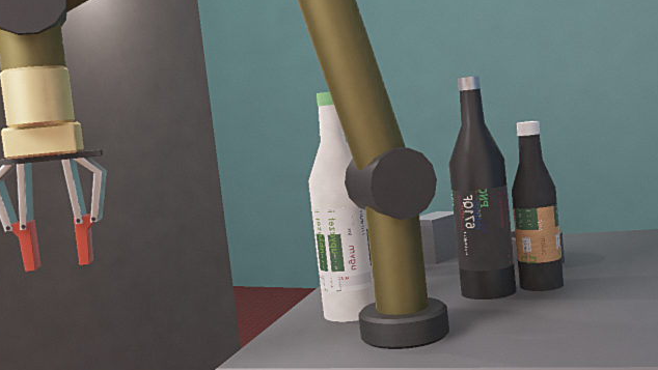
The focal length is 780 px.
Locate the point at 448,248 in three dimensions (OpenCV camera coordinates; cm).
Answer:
(20.6, 10.9, 133.0)

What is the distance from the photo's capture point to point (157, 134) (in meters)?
1.43

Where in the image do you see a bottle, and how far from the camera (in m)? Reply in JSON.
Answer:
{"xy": [536, 216], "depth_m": 1.051}

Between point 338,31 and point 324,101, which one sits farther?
point 324,101

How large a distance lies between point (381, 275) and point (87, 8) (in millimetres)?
689

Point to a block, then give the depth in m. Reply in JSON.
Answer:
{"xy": [438, 236], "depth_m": 1.311}

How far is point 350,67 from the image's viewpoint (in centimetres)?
85.7

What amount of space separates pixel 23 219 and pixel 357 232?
1.364 ft

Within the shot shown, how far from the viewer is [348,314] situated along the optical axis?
1018 mm

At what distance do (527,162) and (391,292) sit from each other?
0.30 m

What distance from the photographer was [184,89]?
153.7cm

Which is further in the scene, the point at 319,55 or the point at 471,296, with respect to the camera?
the point at 471,296

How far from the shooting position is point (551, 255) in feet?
3.47

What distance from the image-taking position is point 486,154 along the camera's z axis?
40.71 inches

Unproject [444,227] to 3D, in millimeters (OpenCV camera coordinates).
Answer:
(198, 73, 1322)

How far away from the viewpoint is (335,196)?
1.00m

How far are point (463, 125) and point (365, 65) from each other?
0.808ft

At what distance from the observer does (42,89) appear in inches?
29.74
